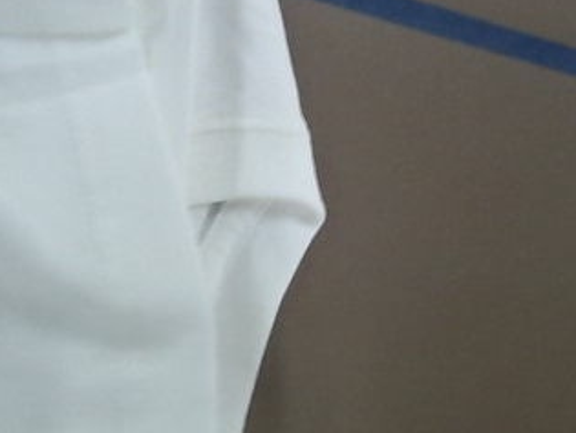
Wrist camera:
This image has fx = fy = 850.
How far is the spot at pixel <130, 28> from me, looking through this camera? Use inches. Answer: 8.5 inches
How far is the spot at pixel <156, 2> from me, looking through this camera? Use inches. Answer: 8.8 inches
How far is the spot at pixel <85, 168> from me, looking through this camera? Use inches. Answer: 8.2 inches
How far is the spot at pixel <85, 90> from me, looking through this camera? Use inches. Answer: 8.3 inches
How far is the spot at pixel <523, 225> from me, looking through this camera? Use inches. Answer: 10.5 inches
